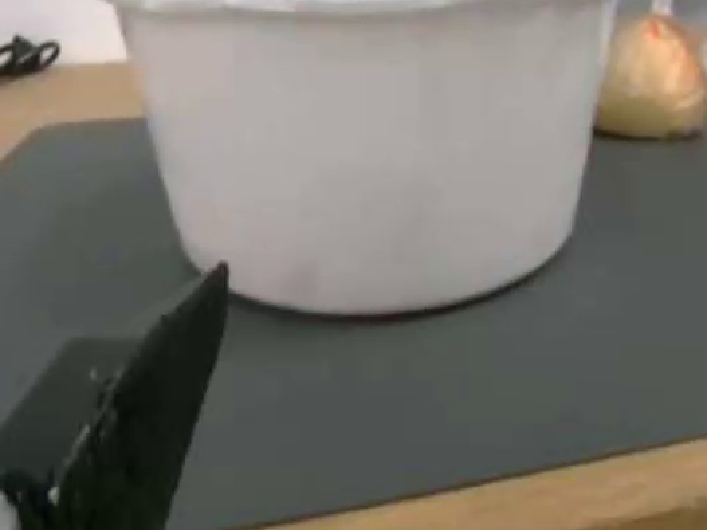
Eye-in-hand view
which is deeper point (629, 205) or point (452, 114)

point (629, 205)

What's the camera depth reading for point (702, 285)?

25.0 cm

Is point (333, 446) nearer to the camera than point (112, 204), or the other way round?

point (333, 446)

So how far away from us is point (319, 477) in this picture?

18.3 cm

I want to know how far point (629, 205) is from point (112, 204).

27.0 cm

